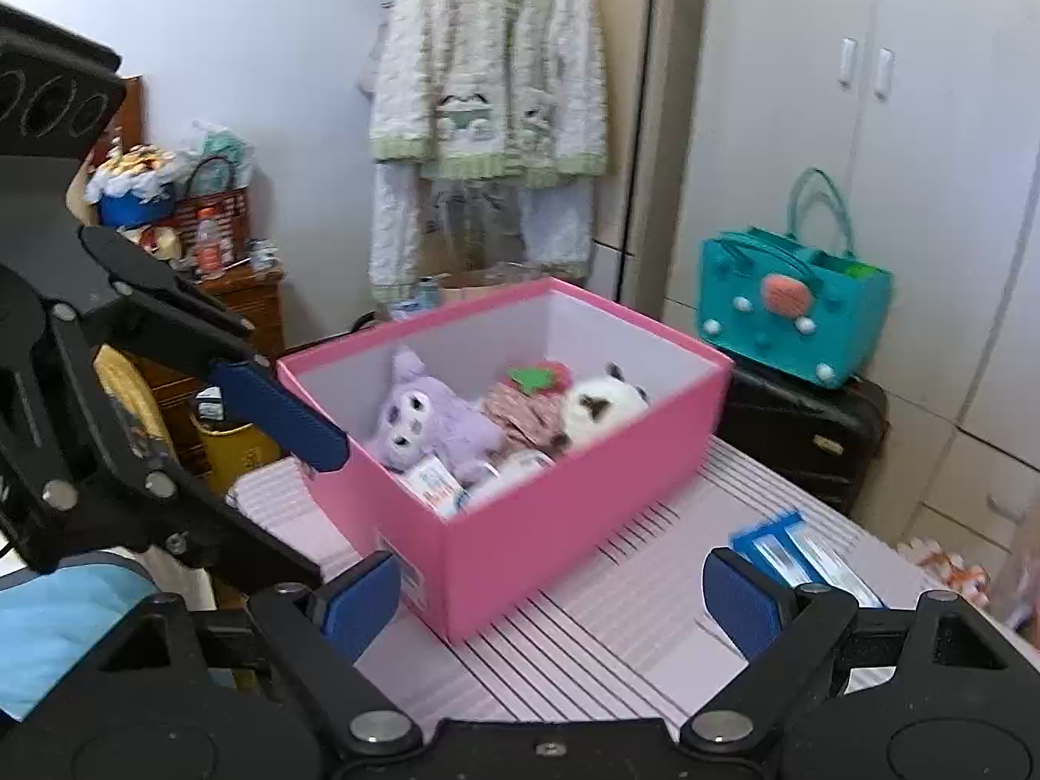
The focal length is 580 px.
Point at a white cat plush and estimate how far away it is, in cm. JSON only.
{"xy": [604, 403], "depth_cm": 45.4}
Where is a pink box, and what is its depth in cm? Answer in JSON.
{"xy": [480, 561], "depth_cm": 30.6}
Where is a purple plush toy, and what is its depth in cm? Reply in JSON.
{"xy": [424, 417], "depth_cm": 43.4}
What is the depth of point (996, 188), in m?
0.70
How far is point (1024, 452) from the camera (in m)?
0.82
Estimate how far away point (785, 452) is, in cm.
96.1
